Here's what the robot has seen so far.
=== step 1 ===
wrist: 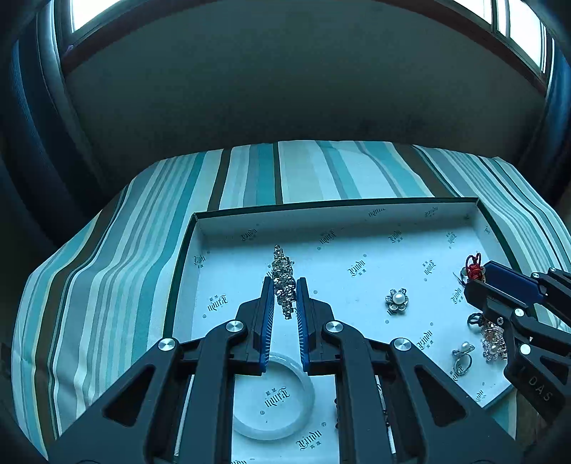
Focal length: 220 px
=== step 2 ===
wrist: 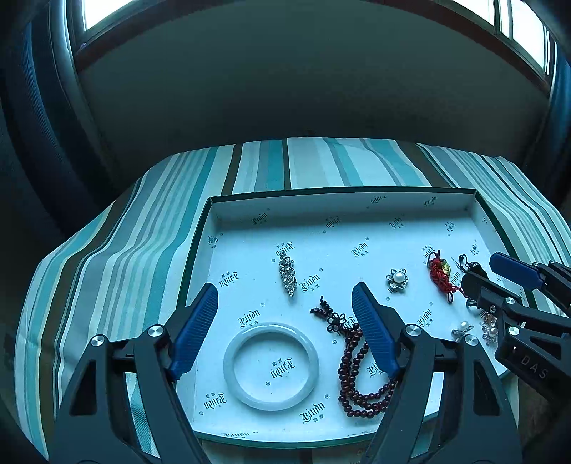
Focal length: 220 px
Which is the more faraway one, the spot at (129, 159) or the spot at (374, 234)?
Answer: the spot at (129, 159)
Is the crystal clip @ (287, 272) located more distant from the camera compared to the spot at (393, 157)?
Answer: no
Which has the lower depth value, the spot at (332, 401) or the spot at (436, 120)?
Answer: the spot at (332, 401)
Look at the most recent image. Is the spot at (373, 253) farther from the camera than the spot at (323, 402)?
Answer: yes
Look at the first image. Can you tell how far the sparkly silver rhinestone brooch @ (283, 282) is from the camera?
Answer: 0.120 meters
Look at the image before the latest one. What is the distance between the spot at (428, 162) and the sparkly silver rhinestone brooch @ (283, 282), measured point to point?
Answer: 0.372 meters
